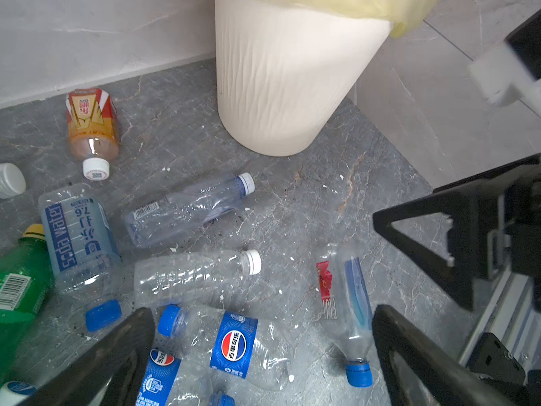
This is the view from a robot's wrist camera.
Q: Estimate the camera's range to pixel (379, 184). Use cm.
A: 47.9 cm
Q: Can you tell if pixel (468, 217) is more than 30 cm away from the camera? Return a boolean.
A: false
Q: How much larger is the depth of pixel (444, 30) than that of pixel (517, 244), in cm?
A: 30.0 cm
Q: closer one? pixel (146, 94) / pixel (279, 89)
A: pixel (279, 89)
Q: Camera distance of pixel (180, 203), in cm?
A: 30.3 cm
